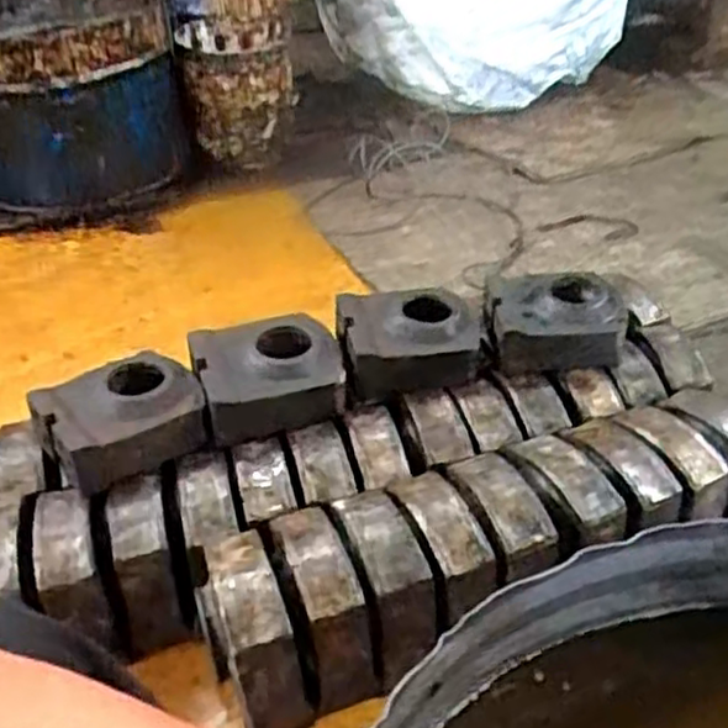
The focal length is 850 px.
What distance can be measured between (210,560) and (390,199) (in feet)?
4.531

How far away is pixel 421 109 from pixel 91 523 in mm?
2010

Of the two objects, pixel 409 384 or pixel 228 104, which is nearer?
pixel 409 384

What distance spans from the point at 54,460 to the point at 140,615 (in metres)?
0.233

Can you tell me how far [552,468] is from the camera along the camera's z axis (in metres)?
1.030

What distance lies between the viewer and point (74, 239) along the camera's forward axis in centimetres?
217.4

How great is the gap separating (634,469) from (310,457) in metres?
0.401

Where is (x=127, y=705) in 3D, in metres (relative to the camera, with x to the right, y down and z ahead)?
(-0.098, 0.141, 0.364)

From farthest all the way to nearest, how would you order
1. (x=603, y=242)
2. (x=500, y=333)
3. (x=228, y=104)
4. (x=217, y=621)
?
(x=228, y=104) > (x=603, y=242) > (x=500, y=333) > (x=217, y=621)

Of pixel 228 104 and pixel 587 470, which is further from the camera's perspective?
pixel 228 104

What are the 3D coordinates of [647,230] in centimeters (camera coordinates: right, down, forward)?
(67.9, -32.1, 200.8)

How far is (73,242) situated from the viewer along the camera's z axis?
7.126 ft

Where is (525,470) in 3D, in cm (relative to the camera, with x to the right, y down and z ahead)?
(19.5, 12.9, 103.1)

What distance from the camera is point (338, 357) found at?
1164 millimetres

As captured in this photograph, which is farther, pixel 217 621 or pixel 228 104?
pixel 228 104

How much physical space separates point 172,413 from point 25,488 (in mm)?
211

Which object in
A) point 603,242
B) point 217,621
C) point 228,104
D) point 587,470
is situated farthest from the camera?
point 228,104

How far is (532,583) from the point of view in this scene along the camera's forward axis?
582 millimetres

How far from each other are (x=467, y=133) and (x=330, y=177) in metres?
0.559

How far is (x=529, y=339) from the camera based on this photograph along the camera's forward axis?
3.845 ft

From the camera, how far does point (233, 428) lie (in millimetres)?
1133

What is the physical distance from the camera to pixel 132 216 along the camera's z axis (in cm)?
226.1

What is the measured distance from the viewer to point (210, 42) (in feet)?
7.616
